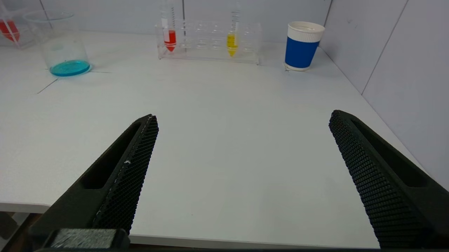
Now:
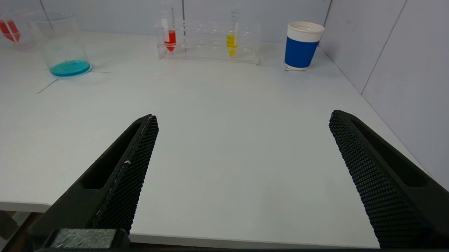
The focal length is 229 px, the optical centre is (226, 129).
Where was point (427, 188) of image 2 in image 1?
on the gripper
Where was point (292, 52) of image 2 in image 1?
[293, 52]
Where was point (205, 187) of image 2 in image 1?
[205, 187]
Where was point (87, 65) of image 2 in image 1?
[87, 65]
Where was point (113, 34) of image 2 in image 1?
[113, 34]
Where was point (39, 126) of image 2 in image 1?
[39, 127]
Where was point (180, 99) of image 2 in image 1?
[180, 99]
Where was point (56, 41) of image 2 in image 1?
[56, 41]
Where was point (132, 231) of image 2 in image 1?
[132, 232]
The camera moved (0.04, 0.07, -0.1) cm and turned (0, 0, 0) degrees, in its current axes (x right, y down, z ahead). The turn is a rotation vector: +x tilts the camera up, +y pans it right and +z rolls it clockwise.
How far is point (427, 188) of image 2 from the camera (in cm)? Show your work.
In image 1: it moves with the camera, so can't triangulate
Estimated depth ≈ 7.3 cm
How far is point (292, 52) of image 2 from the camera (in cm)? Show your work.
In image 1: (293, 52)
Lens distortion: small
Corrected for the turn = (293, 52) rotated by (0, 0, 0) degrees = (293, 52)
Disparity in x = 293 − 292 = 1 px, too small to triangulate
Estimated depth ≈ 49.1 cm
